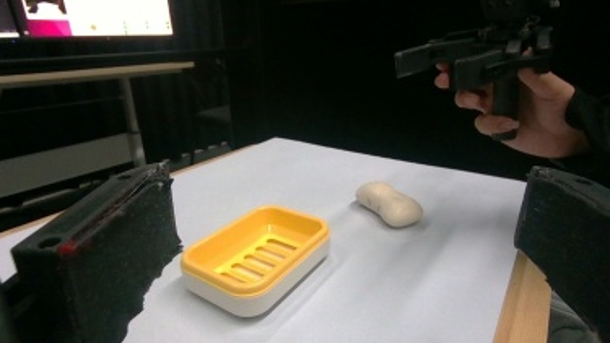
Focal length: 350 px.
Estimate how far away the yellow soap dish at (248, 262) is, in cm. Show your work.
Physical span ≈ 13.4 cm
Edges: (200, 295), (324, 223)
Span in pixels = √((324 - 200)² + (295 - 223)²) = 143 px
Depth = focal length × physical span / span in pixels = 350 × 13.4 / 143 = 32.8 cm
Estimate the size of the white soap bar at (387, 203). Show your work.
Physical span ≈ 8.4 cm
Edges: (362, 186), (416, 222)
Span in pixels = √((416 - 362)² + (222 - 186)²) = 65 px
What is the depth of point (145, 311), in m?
0.296
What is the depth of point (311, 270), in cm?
34.6
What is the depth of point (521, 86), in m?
0.350
